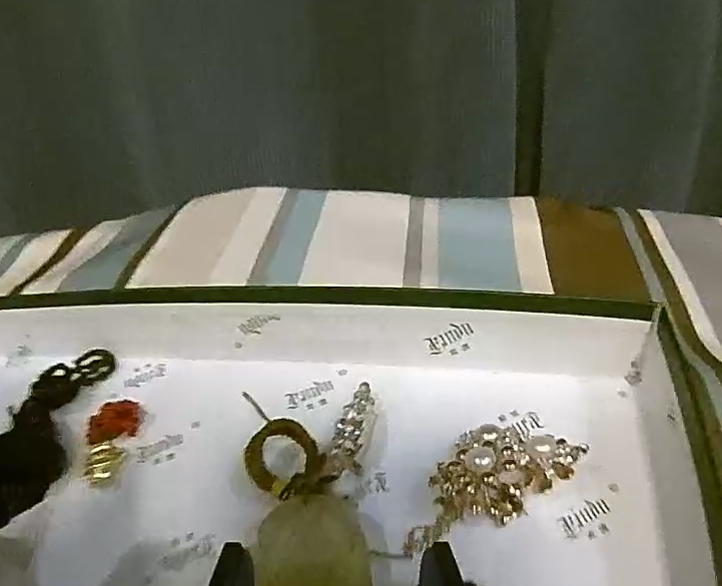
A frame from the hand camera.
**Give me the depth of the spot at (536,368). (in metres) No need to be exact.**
The depth is 0.22 m.

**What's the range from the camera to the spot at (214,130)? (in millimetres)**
583 mm.

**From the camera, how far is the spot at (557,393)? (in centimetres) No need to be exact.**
Roughly 22 cm from the viewpoint.

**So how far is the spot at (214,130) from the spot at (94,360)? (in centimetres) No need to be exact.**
Just about 38 cm.

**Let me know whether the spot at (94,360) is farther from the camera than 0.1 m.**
yes

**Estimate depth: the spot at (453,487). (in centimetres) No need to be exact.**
It's roughly 19 cm from the lens.

